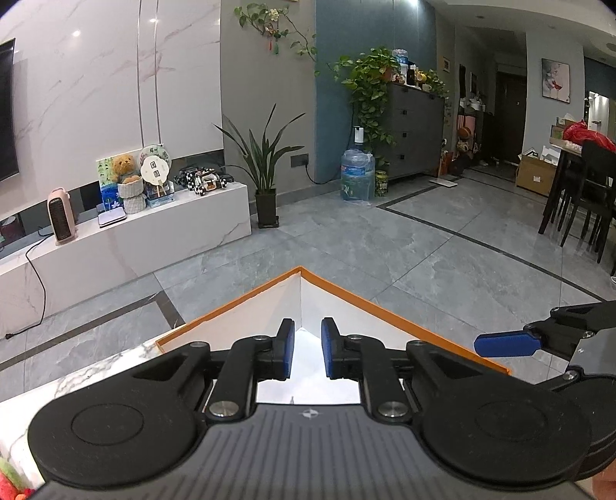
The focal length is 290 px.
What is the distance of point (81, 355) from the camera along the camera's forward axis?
0.807m

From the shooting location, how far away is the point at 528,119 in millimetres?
2705

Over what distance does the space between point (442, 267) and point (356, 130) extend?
1.231 metres

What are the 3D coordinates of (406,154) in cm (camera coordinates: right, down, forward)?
(89.4, -95.2, 243.7)

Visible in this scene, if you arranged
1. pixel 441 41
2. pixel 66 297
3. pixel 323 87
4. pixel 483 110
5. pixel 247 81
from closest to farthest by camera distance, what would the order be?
1. pixel 66 297
2. pixel 247 81
3. pixel 323 87
4. pixel 441 41
5. pixel 483 110

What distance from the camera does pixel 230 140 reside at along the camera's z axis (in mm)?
1642

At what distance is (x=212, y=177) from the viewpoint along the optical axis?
147.6cm

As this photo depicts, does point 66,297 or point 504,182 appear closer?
point 66,297

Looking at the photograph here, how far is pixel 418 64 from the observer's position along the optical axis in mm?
2596

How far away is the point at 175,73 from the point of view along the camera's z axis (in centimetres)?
121.5

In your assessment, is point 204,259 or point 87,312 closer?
point 87,312

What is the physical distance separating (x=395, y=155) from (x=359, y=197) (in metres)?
0.592

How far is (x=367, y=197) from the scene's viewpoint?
2.171 m

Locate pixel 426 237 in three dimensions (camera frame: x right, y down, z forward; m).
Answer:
(0.720, -0.122, 1.666)

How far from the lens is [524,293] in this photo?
3.734 feet

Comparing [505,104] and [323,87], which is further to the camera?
[505,104]

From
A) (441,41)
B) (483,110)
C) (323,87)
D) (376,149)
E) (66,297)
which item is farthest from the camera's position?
(483,110)

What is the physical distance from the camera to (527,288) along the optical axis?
1178 mm

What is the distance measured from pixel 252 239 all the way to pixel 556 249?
214.0 centimetres

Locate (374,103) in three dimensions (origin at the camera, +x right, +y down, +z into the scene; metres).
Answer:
(0.522, -1.245, 2.039)

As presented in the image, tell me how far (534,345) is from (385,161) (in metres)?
2.349

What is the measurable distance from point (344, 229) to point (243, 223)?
608mm

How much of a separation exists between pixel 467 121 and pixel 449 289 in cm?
404.4
